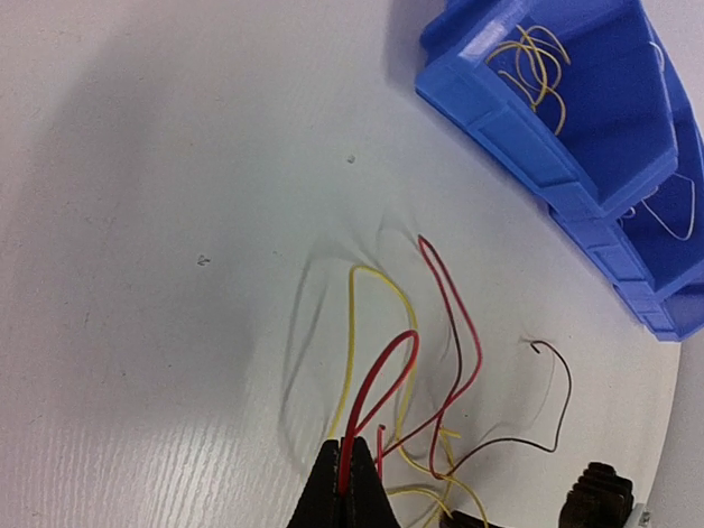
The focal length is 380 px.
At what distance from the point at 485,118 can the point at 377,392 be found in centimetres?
15.4

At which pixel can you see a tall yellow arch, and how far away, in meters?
[350, 333], 0.181 meters

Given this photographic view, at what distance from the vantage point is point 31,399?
106 millimetres

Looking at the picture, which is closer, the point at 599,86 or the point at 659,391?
the point at 599,86

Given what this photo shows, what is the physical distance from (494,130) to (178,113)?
16.3 cm

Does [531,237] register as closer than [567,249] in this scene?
Yes

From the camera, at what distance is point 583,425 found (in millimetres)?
301

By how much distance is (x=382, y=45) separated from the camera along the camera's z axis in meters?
0.205

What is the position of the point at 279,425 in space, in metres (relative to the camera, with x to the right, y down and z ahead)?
(-0.032, 0.072, 0.159)

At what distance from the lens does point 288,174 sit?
0.170 metres

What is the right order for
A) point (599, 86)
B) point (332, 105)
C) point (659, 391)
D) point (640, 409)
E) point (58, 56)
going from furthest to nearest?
point (659, 391) → point (640, 409) → point (599, 86) → point (332, 105) → point (58, 56)

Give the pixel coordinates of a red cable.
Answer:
[371,383]

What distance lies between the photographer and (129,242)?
0.133 m

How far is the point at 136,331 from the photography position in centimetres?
13.2

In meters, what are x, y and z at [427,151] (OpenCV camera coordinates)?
(0.045, -0.066, 0.215)

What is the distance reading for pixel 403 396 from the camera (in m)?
0.194

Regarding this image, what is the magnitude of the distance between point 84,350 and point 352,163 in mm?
150

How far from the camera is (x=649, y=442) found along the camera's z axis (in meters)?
0.439

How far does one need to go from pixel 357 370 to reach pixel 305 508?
119 mm

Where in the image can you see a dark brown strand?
(566, 403)
